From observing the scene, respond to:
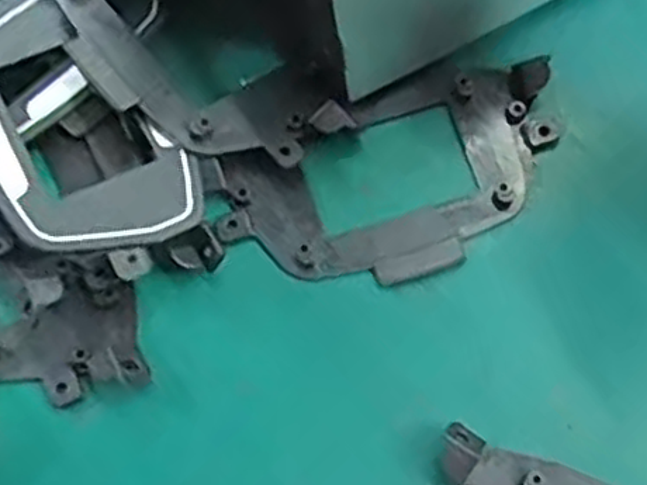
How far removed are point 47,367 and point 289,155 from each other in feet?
0.332

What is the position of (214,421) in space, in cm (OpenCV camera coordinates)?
(-3.3, 5.5, 27.7)

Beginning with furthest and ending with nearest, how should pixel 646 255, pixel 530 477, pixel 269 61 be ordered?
1. pixel 269 61
2. pixel 646 255
3. pixel 530 477

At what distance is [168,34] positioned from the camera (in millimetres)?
321

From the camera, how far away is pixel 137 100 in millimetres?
296

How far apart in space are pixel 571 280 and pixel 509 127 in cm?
5.7

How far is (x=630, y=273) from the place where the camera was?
281mm

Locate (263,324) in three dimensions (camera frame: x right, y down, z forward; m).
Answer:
(-0.019, 0.026, 0.286)

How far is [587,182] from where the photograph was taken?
291mm

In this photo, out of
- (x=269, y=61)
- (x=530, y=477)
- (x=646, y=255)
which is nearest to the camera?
(x=530, y=477)

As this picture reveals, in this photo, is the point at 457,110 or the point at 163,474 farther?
the point at 457,110

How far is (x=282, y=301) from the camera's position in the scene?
287 millimetres

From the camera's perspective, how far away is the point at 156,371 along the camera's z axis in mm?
284

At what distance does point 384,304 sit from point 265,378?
0.145 ft

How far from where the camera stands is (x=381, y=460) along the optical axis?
0.871ft

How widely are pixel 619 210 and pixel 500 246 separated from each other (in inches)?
1.75

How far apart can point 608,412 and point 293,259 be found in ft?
0.368

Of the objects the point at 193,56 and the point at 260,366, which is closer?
the point at 260,366

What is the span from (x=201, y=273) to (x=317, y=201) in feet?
0.145

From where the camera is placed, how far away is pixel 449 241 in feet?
0.935

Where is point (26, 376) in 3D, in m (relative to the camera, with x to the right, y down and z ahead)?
(-0.092, 0.042, 0.287)

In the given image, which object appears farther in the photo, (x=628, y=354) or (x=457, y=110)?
(x=457, y=110)

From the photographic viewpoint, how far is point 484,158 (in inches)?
11.58
